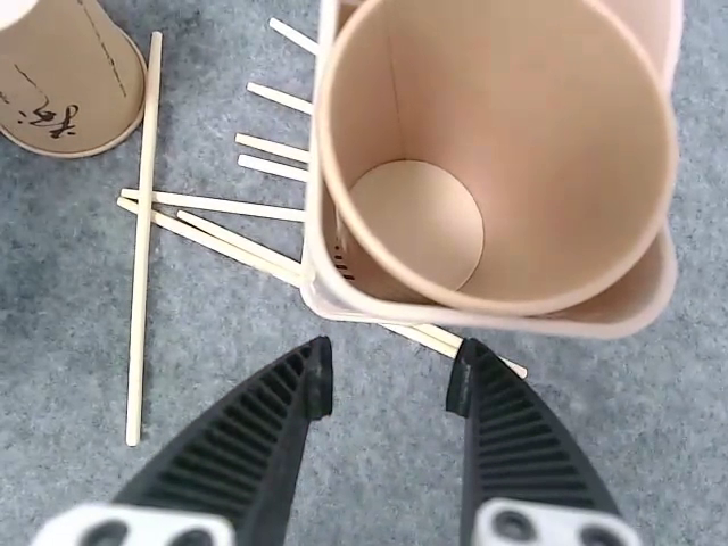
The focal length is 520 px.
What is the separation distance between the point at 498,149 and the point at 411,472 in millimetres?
169

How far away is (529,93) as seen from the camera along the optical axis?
130 mm

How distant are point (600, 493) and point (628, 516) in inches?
8.97

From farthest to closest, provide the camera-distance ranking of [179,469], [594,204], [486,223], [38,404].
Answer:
[38,404], [486,223], [594,204], [179,469]

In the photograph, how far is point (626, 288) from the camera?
11.1 centimetres

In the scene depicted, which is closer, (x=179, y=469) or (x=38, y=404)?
(x=179, y=469)

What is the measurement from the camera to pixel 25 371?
23.8 centimetres

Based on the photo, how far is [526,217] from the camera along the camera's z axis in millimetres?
153

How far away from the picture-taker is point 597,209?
11.9 cm

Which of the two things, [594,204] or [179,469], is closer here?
[179,469]

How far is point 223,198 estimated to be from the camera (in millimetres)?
258

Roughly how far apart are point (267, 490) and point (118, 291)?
190mm

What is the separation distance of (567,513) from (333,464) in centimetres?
18.8

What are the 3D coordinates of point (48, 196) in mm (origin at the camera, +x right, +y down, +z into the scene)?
(-149, -36, 249)

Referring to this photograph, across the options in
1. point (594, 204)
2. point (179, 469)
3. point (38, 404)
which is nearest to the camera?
point (179, 469)

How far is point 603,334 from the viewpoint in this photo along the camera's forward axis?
102 millimetres

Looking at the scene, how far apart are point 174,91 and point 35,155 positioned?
0.072 m

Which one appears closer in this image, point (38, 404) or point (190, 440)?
point (190, 440)

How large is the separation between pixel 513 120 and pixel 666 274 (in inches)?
2.32

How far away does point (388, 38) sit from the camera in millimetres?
119

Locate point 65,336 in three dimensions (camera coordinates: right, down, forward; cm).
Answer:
(-13.7, 3.0, 24.2)

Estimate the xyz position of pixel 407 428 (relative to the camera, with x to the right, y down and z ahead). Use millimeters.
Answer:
(24, 78, 258)

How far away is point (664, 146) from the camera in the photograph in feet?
0.330
